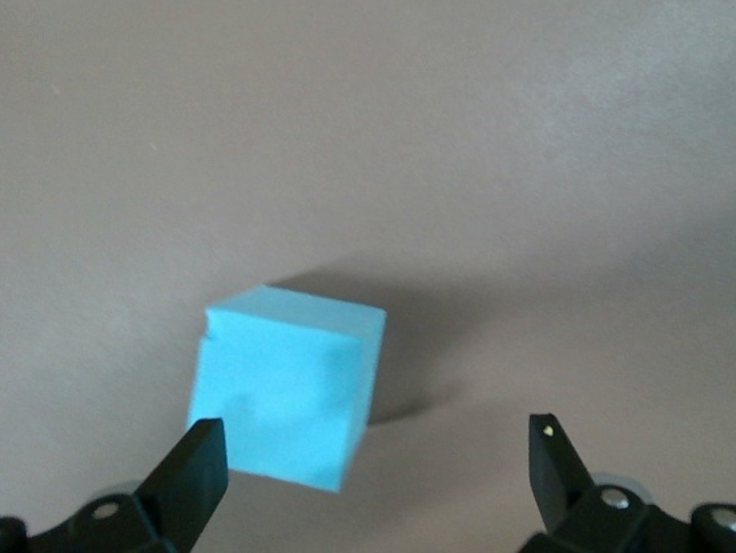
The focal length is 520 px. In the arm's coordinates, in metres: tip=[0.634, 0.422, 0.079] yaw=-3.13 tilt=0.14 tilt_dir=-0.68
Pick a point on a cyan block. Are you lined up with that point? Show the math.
Cyan block: at (286, 360)
Where the gripper would land: (407, 357)
Offset right in the picture ≈ -0.038 m
Offset up in the picture ≈ 0.013 m
Picture right, in the arm's axes = (cos(yaw), sin(yaw)) = (cos(-3.13), sin(-3.13)) = (-1.000, -0.012)
Picture up, in the arm's axes = (-sin(yaw), cos(yaw)) = (0.012, -1.000)
Move = offset right · picture right + offset up · picture up = -0.038 · (-1.000, -0.012) + 0.013 · (0.012, -1.000) = (0.038, -0.013) m
Target = tip + move = (0.634, 0.422) + (0.038, -0.013) = (0.672, 0.409) m
Distance to move = √(0.038² + (-0.013)²) = 0.040 m
Lined up (within 0.02 m)? 0.040 ≥ 0.02, so no
